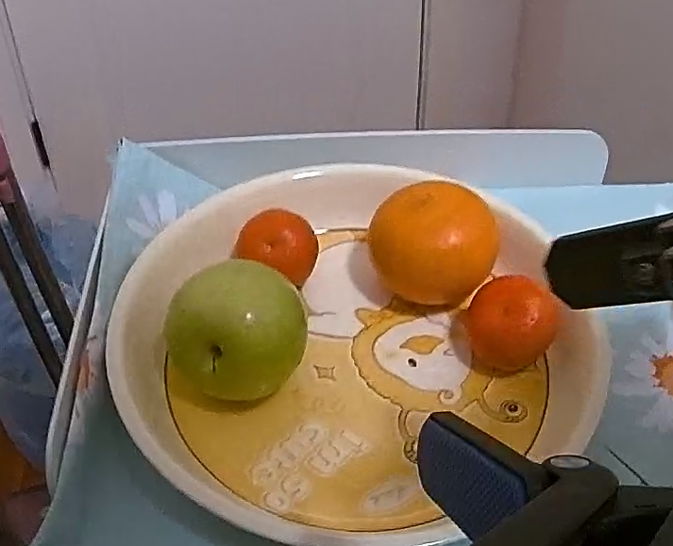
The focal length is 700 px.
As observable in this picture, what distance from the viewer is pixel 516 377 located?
28.4 cm

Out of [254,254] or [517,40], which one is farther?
[517,40]

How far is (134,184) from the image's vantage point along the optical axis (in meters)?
0.318

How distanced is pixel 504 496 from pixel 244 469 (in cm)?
16.1

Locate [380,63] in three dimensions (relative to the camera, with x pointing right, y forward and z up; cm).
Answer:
(9.0, 125.9, 38.2)

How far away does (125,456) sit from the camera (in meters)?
0.248

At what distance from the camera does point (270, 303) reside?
25.4 centimetres

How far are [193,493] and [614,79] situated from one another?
0.883 metres

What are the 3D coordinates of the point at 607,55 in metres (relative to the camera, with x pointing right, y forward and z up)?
(0.393, 0.908, 0.298)

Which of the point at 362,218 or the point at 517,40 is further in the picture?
the point at 517,40

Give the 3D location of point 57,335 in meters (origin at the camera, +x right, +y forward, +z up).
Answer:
(-0.258, 0.617, -0.059)

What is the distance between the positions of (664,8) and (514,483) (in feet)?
2.649

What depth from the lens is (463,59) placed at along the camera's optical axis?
4.158 feet

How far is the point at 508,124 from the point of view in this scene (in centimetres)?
138.0

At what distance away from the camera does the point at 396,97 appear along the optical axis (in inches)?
51.71

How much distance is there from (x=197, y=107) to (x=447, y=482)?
1239 millimetres

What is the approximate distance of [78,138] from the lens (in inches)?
51.07

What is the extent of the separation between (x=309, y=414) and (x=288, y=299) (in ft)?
0.154

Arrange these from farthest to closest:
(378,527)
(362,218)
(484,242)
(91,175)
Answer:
1. (91,175)
2. (362,218)
3. (484,242)
4. (378,527)

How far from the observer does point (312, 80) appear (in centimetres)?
127.0

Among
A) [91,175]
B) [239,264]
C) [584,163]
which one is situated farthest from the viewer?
[91,175]

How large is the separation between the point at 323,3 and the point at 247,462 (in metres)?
1.058

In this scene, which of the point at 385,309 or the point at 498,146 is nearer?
the point at 385,309
